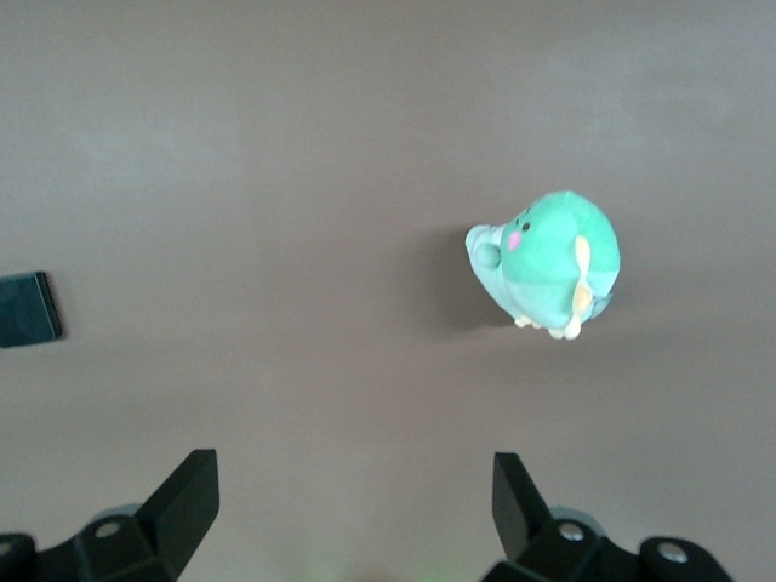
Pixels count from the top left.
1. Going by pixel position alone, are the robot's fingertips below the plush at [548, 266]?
yes
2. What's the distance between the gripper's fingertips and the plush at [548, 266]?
~28.9 cm
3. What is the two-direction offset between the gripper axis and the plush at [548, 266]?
right: 14.7 cm and up: 5.5 cm
